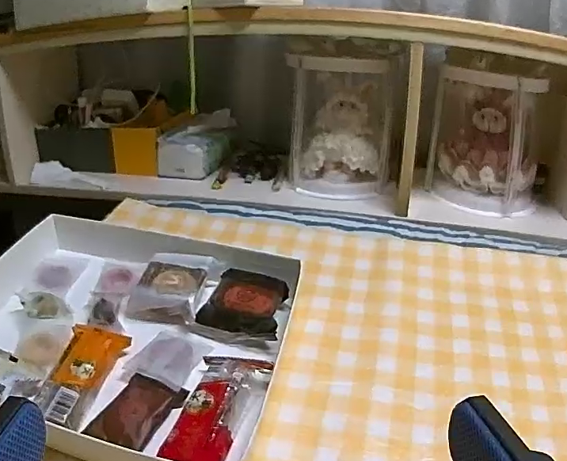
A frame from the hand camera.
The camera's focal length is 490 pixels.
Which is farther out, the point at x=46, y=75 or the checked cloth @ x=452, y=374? The point at x=46, y=75
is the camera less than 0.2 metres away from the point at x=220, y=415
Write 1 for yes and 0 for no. 0
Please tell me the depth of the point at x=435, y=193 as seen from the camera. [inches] Approximately 29.3 inches
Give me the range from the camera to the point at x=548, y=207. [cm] Approximately 72.0 centimetres
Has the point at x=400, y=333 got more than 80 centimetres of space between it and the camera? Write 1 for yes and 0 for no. 0
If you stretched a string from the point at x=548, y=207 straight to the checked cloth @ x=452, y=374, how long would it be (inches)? Approximately 17.1 inches
